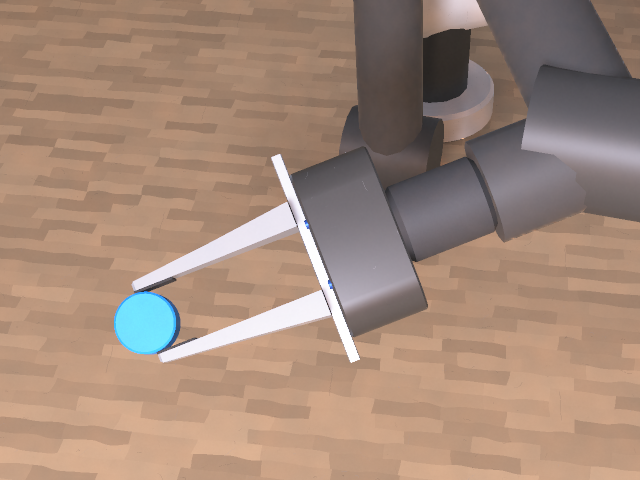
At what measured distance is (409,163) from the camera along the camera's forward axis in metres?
1.314

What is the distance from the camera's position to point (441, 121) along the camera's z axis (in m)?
1.345

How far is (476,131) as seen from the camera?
1.543 metres

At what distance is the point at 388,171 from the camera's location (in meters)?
1.323

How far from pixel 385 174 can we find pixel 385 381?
7.56 inches

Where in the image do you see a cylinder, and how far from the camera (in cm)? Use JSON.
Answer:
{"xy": [147, 323], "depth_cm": 77.8}

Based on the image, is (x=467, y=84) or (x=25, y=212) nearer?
(x=25, y=212)

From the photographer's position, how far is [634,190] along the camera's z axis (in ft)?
2.478

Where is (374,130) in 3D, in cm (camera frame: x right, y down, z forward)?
(4.8, -9.7, 130.1)

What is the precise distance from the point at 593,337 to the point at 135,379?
15.88 inches

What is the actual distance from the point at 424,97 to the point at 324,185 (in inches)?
30.42

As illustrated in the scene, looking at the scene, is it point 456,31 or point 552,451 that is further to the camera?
point 456,31

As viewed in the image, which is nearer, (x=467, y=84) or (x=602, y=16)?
(x=467, y=84)

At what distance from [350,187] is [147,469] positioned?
19.14 inches

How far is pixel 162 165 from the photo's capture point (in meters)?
1.506

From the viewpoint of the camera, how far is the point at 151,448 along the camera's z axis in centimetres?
119.9

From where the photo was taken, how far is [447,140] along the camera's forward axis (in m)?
1.529

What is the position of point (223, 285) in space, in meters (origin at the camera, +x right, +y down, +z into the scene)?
(-0.089, 0.042, 1.358)
